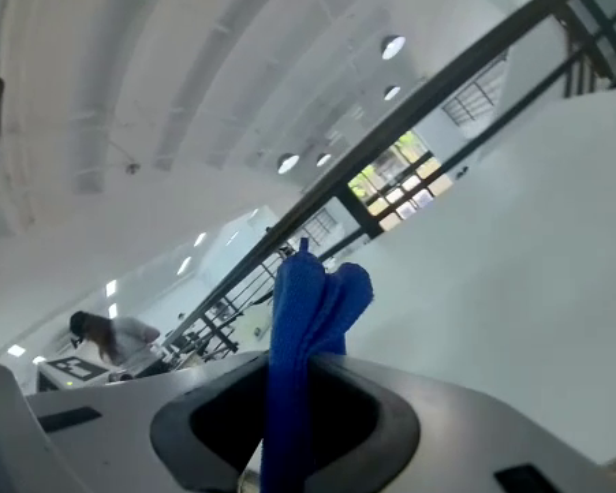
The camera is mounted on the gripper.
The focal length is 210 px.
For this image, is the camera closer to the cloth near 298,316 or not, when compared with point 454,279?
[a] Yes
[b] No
[a] Yes
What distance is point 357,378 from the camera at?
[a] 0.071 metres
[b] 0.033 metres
[a] 0.071 metres
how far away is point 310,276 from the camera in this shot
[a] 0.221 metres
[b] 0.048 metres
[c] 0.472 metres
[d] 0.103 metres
[d] 0.103 metres
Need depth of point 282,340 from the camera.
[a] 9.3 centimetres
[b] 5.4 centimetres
[a] 9.3 centimetres
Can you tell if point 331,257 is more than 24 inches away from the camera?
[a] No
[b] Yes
[b] Yes
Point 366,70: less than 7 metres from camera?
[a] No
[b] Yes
[b] Yes
